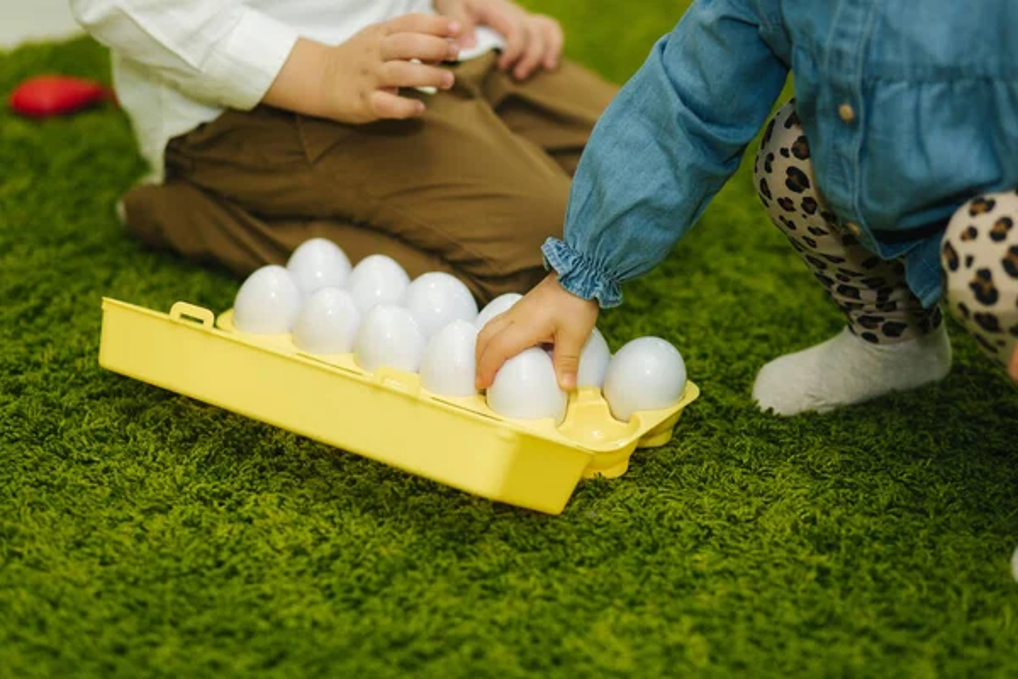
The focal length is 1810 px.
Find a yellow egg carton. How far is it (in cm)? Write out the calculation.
Pixel: (379, 406)
Edge pixels: (104, 340), (623, 467)
Span in pixels = √((623 - 104)² + (467 - 340)²) = 534 px
Physical span ≈ 26.6 cm
Depth = focal length · physical span / span in pixels = 1810 · 26.6 / 534 = 90.2 cm
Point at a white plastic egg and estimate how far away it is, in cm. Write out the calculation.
Pixel: (643, 377)
Edge pixels: (608, 404), (677, 352)
Span in pixels = √((677 - 608)² + (404 - 352)²) = 86 px
Physical span ≈ 4.5 cm
Depth = focal length · physical span / span in pixels = 1810 · 4.5 / 86 = 94.7 cm
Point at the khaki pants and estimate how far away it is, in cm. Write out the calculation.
Pixel: (385, 180)
Edge pixels: (128, 211), (579, 157)
Span in pixels = √((579 - 128)² + (211 - 157)²) = 454 px
Physical span ≈ 28.2 cm
Depth = focal length · physical span / span in pixels = 1810 · 28.2 / 454 = 112.4 cm
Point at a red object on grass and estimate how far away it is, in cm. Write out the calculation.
Pixel: (56, 95)
Edge pixels: (9, 101), (112, 92)
Span in pixels = √((112 - 9)² + (101 - 92)²) = 103 px
Physical span ≈ 8.0 cm
Depth = focal length · physical span / span in pixels = 1810 · 8.0 / 103 = 140.6 cm
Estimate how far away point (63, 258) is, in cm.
115.5
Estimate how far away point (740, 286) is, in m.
1.145
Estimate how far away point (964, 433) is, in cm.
97.1
